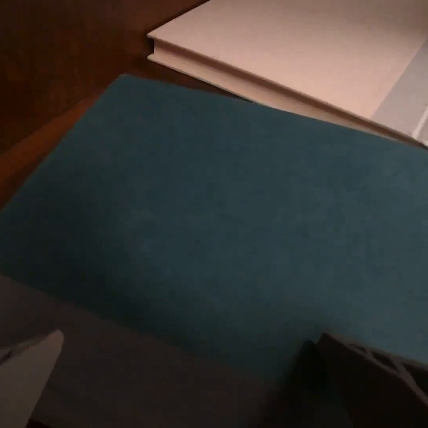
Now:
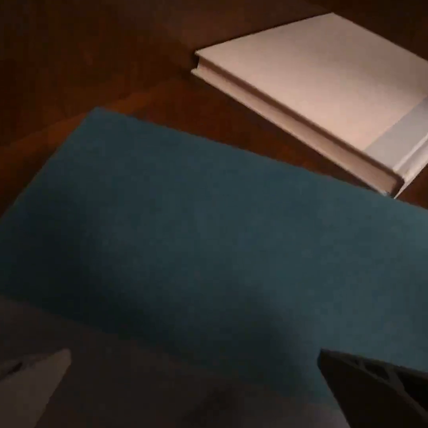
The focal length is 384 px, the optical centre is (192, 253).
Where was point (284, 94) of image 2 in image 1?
[261, 66]
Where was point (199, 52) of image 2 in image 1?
[153, 34]
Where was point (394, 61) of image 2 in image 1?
[382, 0]
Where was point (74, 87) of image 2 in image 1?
[5, 113]
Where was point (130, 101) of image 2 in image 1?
[79, 111]
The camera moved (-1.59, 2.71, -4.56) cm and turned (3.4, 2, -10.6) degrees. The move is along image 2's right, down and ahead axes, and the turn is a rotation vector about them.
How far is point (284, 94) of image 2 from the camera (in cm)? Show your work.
In image 1: (261, 66)
Lens distortion: too large to triangulate
Depth by eye ~ 28.2 cm
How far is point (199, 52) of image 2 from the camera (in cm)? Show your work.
In image 1: (153, 34)
Lens distortion: too large to triangulate
Depth by eye ~ 30.6 cm
